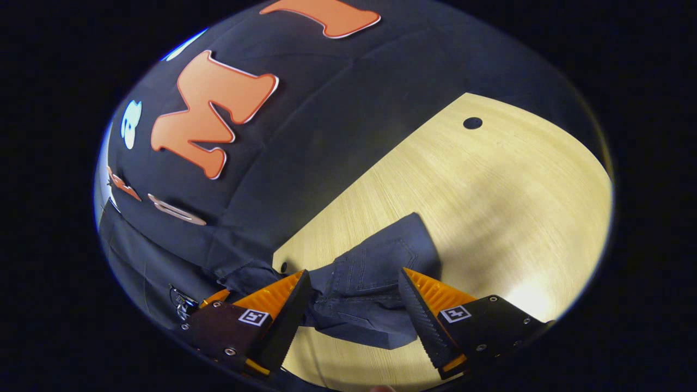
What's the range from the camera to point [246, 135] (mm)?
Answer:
329 mm
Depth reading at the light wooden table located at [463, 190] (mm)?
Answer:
276 mm
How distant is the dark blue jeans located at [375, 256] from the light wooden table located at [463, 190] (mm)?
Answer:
220 mm
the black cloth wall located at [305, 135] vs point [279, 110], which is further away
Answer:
The black cloth wall located at [305, 135]
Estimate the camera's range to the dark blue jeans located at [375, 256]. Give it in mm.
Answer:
319 mm
